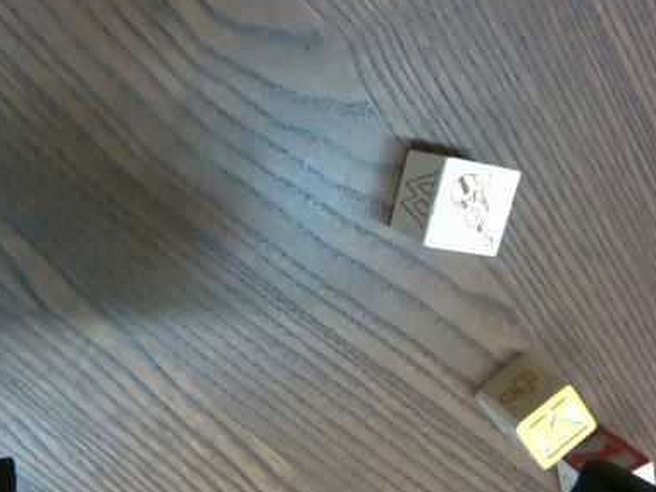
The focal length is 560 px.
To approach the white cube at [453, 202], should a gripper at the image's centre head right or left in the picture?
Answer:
Right
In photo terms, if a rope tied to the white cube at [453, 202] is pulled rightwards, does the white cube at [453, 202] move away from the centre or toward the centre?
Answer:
Away from the centre
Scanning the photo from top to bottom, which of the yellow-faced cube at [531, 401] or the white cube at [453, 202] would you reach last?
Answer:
The yellow-faced cube
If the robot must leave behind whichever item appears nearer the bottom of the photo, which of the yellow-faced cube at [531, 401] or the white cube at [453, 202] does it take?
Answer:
The white cube
